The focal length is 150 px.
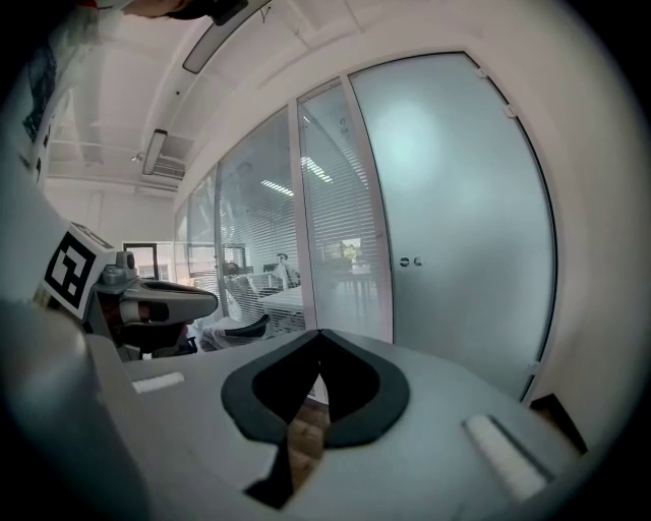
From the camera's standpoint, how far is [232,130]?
124.3 cm

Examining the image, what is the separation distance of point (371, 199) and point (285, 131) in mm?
826

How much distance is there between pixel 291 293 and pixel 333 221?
49.2 centimetres

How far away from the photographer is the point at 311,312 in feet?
2.684

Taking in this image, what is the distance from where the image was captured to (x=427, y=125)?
1.722 feet

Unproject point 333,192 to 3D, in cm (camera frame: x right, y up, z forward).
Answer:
(4.1, 31.7, 75.3)

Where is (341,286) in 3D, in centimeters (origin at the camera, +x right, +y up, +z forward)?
(8.0, -15.8, 74.8)

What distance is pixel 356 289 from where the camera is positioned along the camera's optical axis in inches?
28.05

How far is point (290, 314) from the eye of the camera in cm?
91.4

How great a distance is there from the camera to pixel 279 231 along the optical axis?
92.6 centimetres

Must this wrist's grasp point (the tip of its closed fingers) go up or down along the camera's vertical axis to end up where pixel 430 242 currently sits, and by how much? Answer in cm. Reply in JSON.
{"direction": "up", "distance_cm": 10.3}

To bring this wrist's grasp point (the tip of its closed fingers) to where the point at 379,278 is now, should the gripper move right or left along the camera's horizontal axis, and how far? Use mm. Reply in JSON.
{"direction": "right", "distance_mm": 251}

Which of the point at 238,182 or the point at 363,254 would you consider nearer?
the point at 363,254

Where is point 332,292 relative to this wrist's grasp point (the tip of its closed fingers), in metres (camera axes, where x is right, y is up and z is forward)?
(0.043, -0.142, 0.667)

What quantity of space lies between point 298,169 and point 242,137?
906 millimetres

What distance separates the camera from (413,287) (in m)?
0.608

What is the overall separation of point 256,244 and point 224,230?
1.690ft

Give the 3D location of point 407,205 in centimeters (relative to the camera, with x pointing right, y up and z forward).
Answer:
(36.2, 21.8, 61.2)

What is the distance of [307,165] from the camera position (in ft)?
2.682

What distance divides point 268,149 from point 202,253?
139.0 cm

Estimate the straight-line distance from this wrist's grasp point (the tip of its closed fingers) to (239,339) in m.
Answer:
0.515

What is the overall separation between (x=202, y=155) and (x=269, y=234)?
201.8 cm

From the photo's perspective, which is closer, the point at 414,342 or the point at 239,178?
the point at 414,342

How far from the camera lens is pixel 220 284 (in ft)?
4.389

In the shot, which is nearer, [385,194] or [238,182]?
[385,194]
